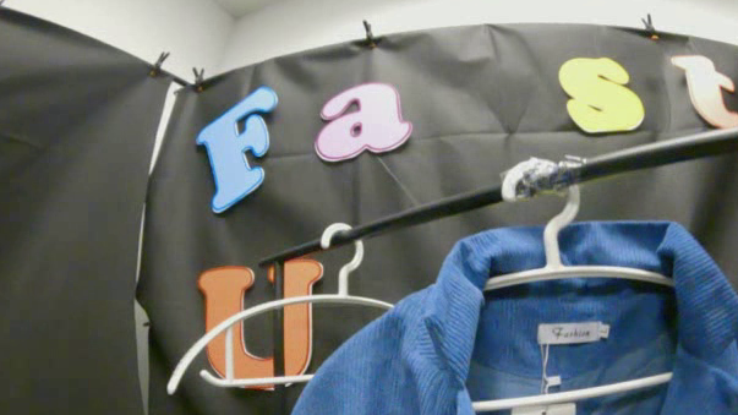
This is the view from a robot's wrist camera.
### Please verify whether the lens is less than 10 cm from the spot at pixel <618, 246>.
no

### How far does the spot at pixel <380, 394> lie from the point of view of this shot?
20.5 cm

### Quick one: depth of the spot at pixel <404, 257>?
67.3 cm

### what is distance of the spot at pixel <442, 31> to the camera
88.4 cm

